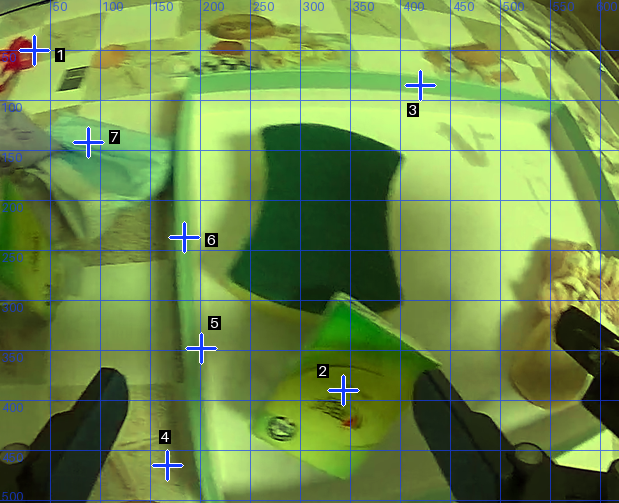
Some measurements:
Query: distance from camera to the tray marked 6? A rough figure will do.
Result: 16 centimetres
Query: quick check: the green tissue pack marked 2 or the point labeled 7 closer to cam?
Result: the green tissue pack marked 2
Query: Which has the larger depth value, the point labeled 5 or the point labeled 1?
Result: the point labeled 1
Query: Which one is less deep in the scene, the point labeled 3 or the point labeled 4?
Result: the point labeled 4
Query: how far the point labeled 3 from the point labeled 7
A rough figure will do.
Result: 21 centimetres
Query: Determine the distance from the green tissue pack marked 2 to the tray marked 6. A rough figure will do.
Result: 9 centimetres
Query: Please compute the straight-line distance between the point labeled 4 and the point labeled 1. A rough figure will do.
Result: 30 centimetres
